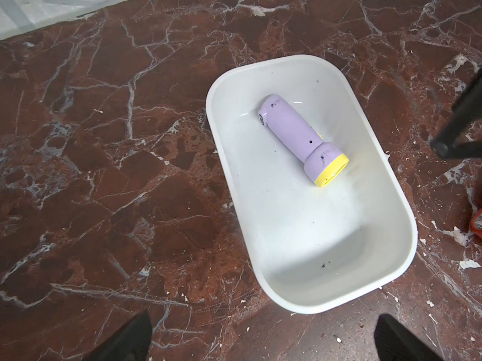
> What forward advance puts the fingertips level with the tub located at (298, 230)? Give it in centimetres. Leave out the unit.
16.7
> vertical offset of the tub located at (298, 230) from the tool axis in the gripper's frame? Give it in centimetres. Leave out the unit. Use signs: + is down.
7.4
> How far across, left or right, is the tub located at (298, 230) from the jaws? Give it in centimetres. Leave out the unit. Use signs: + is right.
4.3
